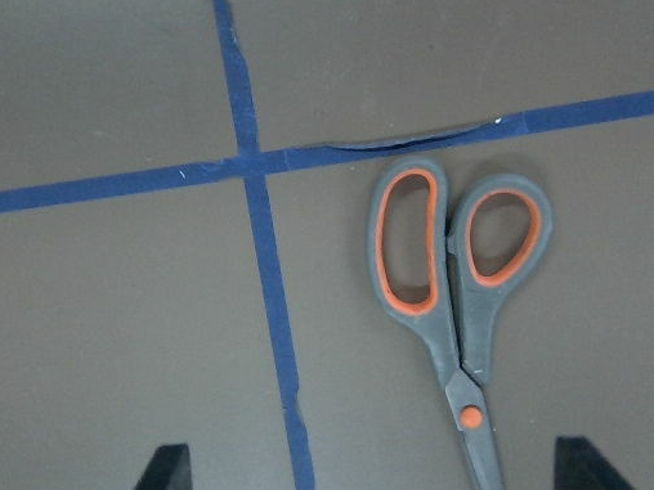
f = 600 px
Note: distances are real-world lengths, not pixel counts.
> How far are pixel column 349, row 412 and pixel column 327, row 122 from each other? Round it.
about 13 cm
> Give the depth of pixel column 26, row 484 relative to the camera. Round it.
about 30 cm
> Tell me how far it is between pixel column 41, row 480 and pixel column 313, row 104. Round it.
about 23 cm
> Please report the distance between the lens and pixel column 349, row 412. Round it.
about 28 cm
> So how far away from us is pixel column 313, row 104 in this picture? Round it.
about 26 cm
> Could you estimate how far pixel column 327, row 122 is from the camera? Round it.
about 26 cm
> Range to pixel column 283, row 144? Round it.
about 26 cm
